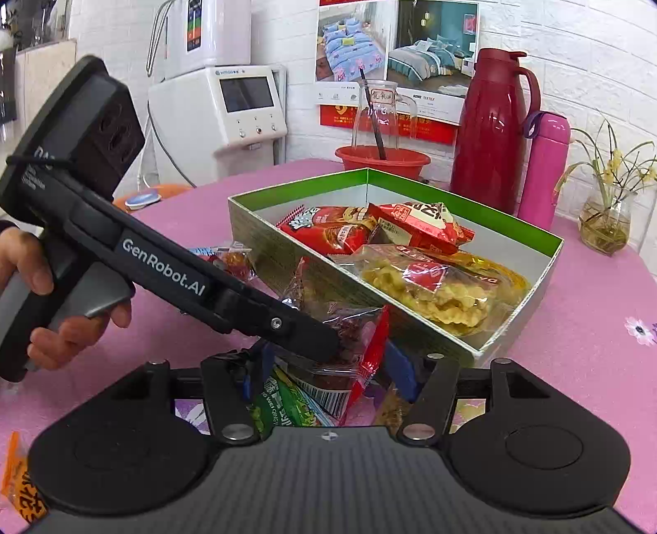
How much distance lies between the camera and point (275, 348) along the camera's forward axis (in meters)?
0.132

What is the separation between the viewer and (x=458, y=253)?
24.3 cm

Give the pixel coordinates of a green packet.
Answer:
[284,405]

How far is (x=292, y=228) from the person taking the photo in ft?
0.927

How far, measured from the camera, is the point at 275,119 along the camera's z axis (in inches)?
30.82

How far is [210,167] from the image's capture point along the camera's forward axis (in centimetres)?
74.8

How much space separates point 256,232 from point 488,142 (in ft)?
1.378

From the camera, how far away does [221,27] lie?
58.8 cm

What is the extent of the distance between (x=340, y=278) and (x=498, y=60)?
0.493m

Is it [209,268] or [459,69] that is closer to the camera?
[209,268]

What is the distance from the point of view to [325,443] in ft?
0.169

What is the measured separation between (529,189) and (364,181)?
270 mm

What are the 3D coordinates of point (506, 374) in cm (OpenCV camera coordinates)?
(5.2, 3.1, 7.6)

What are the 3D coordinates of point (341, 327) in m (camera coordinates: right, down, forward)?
(0.006, 0.028, 0.139)

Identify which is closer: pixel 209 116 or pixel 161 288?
pixel 161 288

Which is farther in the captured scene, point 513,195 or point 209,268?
point 513,195

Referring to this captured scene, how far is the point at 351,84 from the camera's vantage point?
2.107 feet

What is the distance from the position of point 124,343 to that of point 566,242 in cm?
60.6
